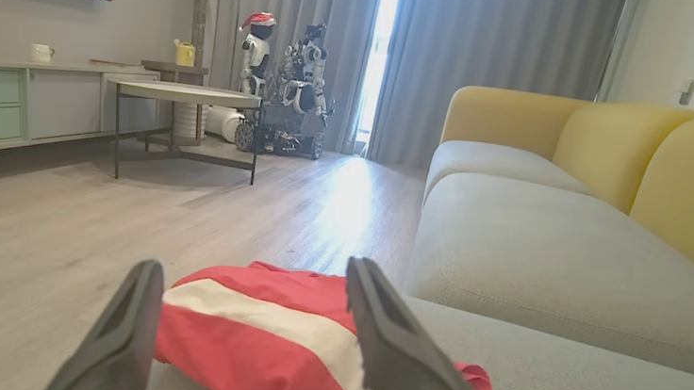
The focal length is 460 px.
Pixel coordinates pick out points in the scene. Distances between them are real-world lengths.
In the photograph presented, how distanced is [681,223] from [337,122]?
291.0 cm

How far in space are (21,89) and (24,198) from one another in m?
0.52

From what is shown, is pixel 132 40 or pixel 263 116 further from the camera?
pixel 263 116

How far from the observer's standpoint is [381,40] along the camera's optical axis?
389.2 centimetres

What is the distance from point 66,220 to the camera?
4.934 ft

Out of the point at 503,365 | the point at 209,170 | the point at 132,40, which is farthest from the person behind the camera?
the point at 132,40

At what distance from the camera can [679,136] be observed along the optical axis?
1.55 m

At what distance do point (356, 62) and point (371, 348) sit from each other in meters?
3.98

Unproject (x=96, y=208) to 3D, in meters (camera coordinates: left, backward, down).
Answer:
(0.980, -1.675, 0.047)

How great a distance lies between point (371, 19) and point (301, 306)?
149.82 inches

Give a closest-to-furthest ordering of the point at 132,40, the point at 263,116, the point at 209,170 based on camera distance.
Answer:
the point at 209,170 < the point at 132,40 < the point at 263,116

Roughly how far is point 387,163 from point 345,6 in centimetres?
129.8

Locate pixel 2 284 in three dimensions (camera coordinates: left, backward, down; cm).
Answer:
(88.4, -102.8, 22.9)

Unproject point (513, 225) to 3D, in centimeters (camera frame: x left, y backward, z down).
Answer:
(-34.8, -106.8, 6.9)

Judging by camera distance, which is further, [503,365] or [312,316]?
[503,365]

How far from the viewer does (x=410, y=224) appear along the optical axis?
2.32m

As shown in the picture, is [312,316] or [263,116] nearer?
[312,316]

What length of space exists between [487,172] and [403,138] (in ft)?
6.90

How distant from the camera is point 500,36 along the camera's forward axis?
12.251 ft

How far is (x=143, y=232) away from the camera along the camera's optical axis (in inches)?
60.85

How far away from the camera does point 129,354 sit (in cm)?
7.1

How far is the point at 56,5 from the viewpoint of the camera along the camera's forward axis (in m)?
2.30

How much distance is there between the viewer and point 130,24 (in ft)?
9.61
